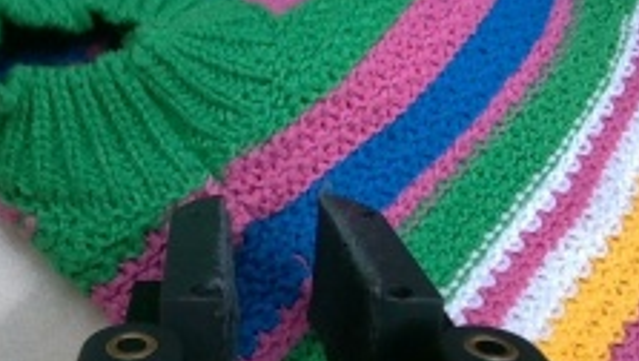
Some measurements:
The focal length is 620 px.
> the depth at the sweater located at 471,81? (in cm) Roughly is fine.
Roughly 13 cm from the viewpoint.
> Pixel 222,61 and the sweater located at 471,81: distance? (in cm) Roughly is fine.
About 5 cm apart.
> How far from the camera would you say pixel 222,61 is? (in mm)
98 mm or so.
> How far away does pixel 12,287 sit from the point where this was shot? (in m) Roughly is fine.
Roughly 0.10 m.
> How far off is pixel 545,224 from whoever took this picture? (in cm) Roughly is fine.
That's 12 cm.
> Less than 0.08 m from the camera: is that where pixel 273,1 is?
Nope.
